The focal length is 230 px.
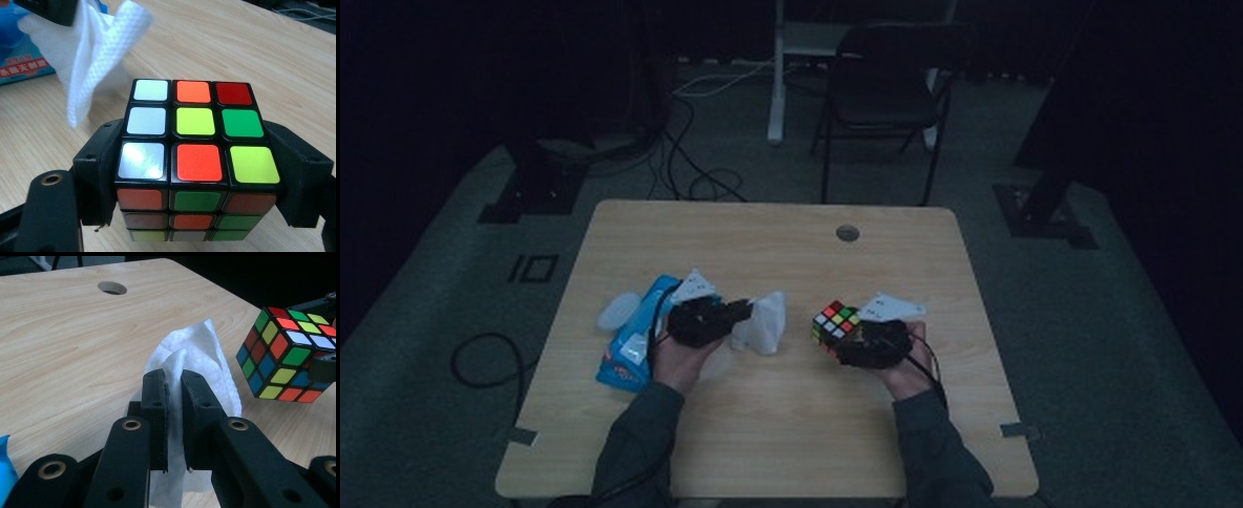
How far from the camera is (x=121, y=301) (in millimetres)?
359

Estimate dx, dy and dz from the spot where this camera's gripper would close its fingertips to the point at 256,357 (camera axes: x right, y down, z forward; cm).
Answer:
(7.4, -2.8, 8.5)

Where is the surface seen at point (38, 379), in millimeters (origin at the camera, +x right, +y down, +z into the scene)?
(-126, -3, 212)

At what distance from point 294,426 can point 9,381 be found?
30.3cm

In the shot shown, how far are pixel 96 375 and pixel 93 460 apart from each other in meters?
0.183

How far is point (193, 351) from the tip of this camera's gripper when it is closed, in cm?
2.9

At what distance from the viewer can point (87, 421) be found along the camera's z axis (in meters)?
0.197

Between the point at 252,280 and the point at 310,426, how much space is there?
0.662m

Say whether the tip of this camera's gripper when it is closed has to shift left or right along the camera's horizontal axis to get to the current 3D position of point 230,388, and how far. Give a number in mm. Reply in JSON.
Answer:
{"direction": "right", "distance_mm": 30}

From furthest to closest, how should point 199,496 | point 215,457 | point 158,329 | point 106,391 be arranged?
point 158,329 → point 106,391 → point 199,496 → point 215,457

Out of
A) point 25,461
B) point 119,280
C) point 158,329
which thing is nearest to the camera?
point 25,461

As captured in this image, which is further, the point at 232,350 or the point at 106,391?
the point at 232,350

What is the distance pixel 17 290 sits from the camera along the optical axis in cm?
30.5

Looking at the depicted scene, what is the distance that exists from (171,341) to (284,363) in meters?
0.091

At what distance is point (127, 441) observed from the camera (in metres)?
0.062

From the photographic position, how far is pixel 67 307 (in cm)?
30.9

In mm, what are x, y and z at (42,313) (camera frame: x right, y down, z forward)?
(-163, -90, 284)

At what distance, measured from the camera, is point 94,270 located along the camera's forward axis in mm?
414

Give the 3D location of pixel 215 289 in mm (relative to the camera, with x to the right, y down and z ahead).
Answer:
(103, -203, 506)

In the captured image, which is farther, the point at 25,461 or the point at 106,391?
the point at 106,391

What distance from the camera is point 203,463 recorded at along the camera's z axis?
79mm

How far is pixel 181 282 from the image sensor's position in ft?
1.574

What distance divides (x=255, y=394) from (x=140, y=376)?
12.0cm

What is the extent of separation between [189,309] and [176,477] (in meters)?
0.350

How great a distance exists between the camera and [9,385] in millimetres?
198

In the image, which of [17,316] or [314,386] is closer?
[314,386]

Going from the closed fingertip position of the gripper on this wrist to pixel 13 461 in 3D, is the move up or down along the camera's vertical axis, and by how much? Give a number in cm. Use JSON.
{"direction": "down", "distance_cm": 5.0}
